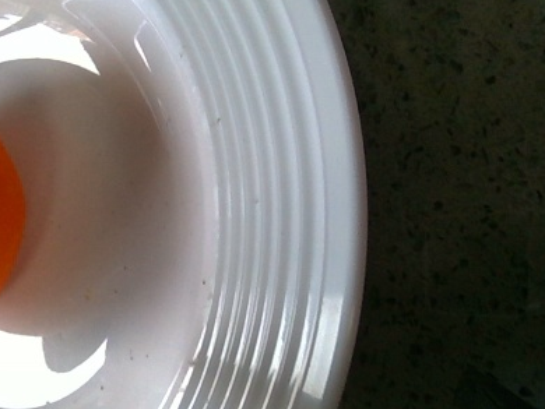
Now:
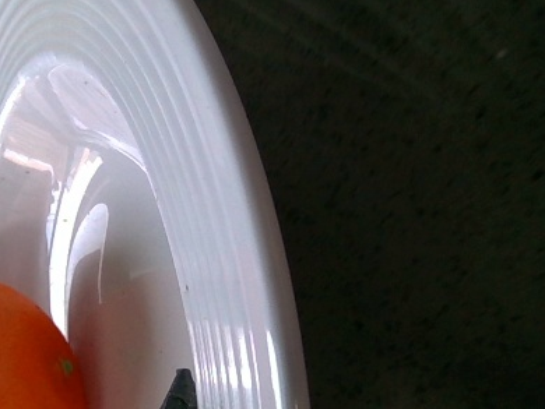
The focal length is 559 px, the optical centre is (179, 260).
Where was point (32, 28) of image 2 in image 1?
out of view
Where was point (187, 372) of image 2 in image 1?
on the gripper
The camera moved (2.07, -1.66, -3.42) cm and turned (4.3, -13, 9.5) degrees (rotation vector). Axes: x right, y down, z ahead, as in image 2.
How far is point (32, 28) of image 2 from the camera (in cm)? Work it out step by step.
In image 1: out of view, so can't triangulate
Depth ≈ 13.7 cm
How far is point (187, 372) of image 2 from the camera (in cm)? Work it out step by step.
In image 1: it moves with the camera, so can't triangulate
Depth ≈ 9.6 cm
